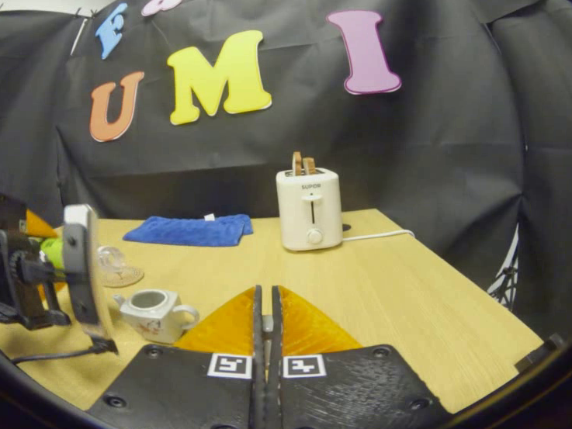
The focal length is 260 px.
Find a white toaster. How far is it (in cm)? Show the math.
Location: (311, 226)
Edge pixels: (279, 211), (339, 206)
Size in the image = sqrt((339 - 279)^2 + (211 - 206)^2) = 60 px
Actual size: about 11.8 cm
Distance = focal length * actual size / size in the image = 260 * 11.8 / 60 = 51.1 cm
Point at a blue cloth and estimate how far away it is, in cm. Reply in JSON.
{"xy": [163, 230], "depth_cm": 67.1}
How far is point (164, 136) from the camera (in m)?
0.816
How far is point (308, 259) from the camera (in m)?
0.460
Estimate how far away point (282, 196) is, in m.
0.502
